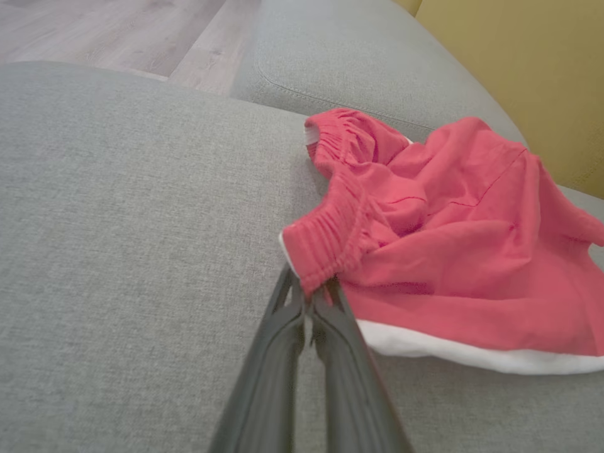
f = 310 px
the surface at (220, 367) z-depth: 13.1 cm
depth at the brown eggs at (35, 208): not in view
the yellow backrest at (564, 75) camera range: 58.0 cm
